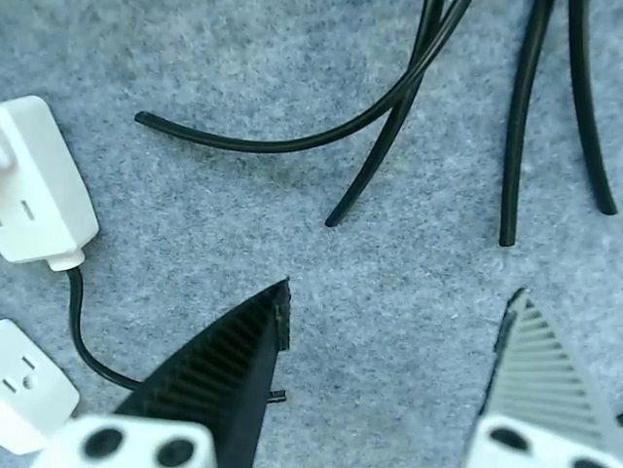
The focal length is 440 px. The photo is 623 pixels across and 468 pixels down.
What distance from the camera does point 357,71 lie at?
13.9 centimetres

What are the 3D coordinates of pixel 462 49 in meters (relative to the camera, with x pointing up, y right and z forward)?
(0.058, 0.047, 0.136)

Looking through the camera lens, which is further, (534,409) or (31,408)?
(31,408)

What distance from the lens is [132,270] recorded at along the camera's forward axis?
0.171 metres

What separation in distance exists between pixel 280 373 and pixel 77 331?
0.084 metres

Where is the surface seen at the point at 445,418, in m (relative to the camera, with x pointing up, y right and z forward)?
(-0.078, 0.058, 0.191)

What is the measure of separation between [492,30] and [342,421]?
16.2 centimetres

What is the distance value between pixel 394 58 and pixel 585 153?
7.0 cm

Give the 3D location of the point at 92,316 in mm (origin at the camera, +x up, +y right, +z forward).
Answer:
(-32, -89, 180)

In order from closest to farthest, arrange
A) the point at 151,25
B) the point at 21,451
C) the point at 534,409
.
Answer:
the point at 534,409 < the point at 151,25 < the point at 21,451

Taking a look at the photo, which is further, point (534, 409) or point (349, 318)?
point (349, 318)

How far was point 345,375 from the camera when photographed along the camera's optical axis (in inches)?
7.31

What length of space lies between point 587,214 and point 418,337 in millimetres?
75

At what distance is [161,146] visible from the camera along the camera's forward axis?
0.152 m

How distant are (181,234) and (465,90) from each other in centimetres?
11.0

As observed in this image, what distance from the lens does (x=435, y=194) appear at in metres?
0.154

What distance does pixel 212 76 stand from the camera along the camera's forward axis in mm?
142

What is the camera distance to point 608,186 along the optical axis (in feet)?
0.483

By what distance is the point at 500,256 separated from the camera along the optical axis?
16.1cm

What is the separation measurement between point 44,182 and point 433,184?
0.128 metres

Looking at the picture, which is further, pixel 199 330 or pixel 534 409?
pixel 199 330

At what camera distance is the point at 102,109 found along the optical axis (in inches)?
5.84

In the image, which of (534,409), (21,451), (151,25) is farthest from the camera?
(21,451)
